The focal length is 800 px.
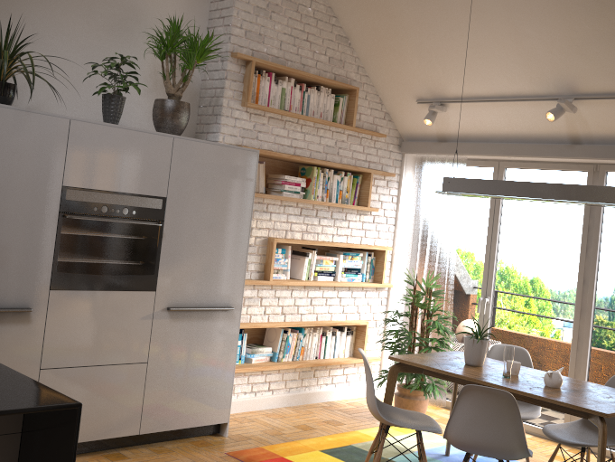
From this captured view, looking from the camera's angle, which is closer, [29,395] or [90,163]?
[29,395]

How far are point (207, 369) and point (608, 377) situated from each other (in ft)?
10.4

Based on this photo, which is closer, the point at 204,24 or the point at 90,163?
the point at 90,163

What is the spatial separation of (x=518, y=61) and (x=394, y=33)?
106 cm

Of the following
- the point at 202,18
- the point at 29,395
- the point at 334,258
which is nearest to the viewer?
the point at 29,395

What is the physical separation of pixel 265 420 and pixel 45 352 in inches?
84.4

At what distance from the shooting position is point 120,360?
4.92 m

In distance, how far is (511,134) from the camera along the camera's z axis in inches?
264

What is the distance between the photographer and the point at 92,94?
546cm

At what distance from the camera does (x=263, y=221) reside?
20.9ft

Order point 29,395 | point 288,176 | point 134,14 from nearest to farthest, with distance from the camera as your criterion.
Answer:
point 29,395 < point 134,14 < point 288,176

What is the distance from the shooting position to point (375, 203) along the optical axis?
734 cm

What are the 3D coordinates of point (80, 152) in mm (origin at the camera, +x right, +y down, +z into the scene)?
(-1317, -455, 4573)

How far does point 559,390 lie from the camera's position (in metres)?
4.73

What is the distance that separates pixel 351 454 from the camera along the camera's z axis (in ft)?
18.2

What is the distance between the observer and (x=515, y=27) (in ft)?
19.1

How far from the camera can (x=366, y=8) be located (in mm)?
6482

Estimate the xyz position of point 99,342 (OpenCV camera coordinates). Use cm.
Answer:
(-125, 67, 480)

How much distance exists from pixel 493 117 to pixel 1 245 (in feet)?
13.5

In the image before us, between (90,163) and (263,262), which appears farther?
(263,262)

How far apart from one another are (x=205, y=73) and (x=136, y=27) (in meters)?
0.68

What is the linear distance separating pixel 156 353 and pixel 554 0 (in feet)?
11.7

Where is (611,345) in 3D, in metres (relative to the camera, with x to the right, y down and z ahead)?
(2.35, 0.88, 6.41)
